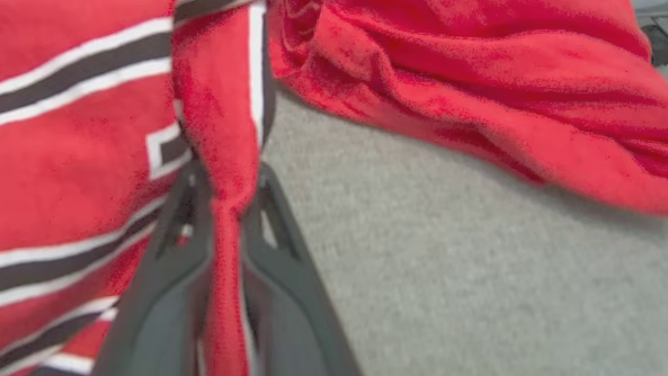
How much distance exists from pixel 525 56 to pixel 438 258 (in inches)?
2.76

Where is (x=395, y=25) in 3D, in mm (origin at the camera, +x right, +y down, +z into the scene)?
(19, -51, 176)

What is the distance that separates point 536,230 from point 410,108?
0.06m

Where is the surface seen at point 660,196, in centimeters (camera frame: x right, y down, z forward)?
(10.2, 0.2, 19.4)

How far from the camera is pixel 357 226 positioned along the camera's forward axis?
0.549 feet

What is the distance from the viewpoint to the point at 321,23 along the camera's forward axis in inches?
6.64

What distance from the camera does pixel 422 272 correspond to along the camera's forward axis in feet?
0.55

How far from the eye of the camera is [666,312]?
18.8 cm

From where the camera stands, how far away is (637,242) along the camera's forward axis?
0.20 m

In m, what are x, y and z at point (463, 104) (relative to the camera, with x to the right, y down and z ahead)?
(0.040, -0.027, 0.184)

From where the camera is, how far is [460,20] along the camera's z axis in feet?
0.58

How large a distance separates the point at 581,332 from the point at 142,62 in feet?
0.48

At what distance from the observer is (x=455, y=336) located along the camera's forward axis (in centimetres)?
15.9

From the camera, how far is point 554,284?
180 millimetres

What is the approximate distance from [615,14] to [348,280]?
0.14 m

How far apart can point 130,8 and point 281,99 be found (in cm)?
9.4

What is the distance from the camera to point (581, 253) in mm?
190
